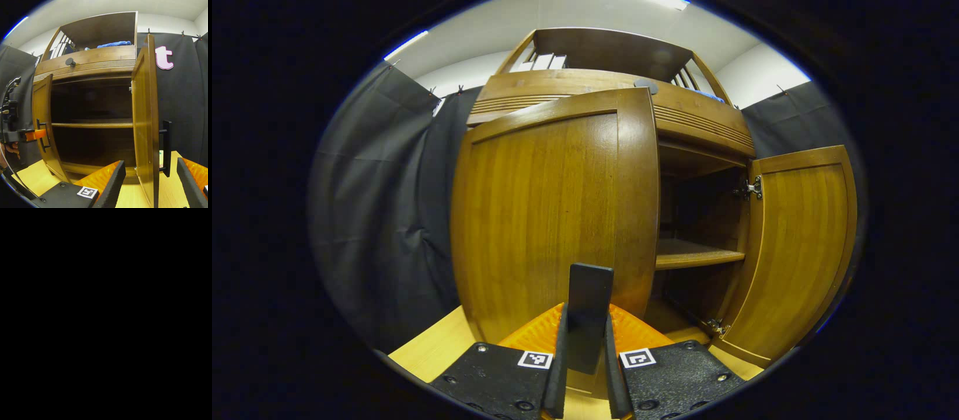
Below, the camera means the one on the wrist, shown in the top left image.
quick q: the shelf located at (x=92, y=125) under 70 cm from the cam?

Yes.

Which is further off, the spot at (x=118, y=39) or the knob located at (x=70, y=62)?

spot at (x=118, y=39)

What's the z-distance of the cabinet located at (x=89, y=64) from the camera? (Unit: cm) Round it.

48

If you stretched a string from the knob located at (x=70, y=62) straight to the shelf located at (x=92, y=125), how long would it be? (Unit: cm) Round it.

32

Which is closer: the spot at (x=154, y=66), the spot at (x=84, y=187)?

spot at (x=84, y=187)

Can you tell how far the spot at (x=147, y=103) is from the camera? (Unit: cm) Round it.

17

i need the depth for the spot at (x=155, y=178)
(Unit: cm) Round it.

14

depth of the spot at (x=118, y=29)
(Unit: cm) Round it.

71

